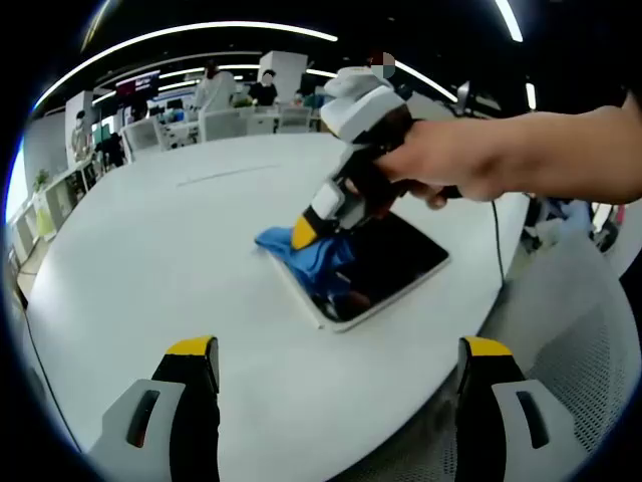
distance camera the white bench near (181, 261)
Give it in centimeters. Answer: 22.2
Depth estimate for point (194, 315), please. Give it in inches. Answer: 6.7
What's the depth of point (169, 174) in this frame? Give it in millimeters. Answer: 463
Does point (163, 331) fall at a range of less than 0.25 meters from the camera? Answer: Yep
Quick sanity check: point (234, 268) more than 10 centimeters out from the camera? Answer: Yep
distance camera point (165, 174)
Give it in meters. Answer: 0.464
